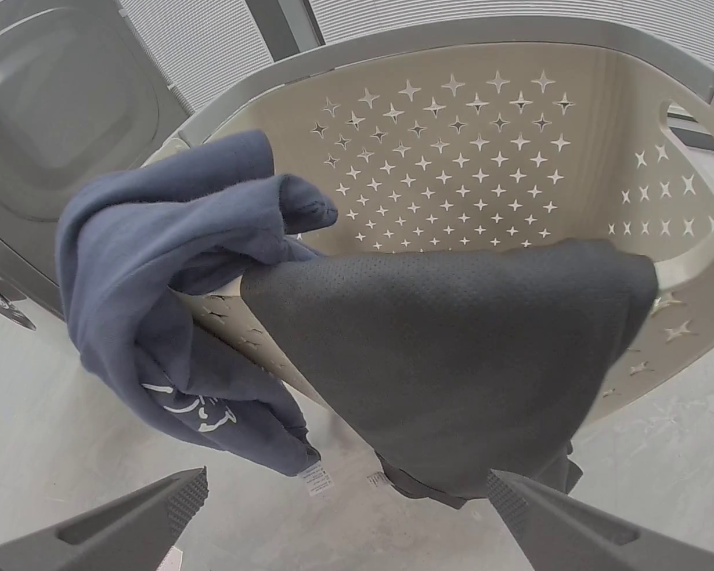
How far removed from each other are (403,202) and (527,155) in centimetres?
14.9

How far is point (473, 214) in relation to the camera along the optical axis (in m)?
0.351

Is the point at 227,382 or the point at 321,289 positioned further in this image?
the point at 227,382

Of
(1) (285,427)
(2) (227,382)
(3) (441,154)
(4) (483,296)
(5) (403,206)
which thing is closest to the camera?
(4) (483,296)

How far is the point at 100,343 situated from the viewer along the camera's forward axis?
0.081m

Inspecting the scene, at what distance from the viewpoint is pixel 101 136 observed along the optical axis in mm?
296

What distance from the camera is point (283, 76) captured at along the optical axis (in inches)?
10.26

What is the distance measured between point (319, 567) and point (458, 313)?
0.378m

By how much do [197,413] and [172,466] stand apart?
425 millimetres

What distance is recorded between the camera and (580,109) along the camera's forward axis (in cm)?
21.6

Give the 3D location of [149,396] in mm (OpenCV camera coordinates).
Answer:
(-87, 45, 104)

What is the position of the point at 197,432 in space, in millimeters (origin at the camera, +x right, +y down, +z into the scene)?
(-85, 77, 136)

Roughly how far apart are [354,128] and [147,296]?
28.1cm

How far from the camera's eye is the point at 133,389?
9.4cm

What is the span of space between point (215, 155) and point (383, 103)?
0.196 meters

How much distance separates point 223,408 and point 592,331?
168mm

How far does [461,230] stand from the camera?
376mm

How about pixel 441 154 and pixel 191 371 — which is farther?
pixel 441 154

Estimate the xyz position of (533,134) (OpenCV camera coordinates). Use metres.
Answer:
(0.168, -0.147, 0.254)

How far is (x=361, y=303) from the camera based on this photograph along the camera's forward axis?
0.097 metres

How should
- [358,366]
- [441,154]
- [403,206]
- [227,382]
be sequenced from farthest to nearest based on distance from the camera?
[403,206], [441,154], [227,382], [358,366]

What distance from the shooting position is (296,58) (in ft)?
0.811
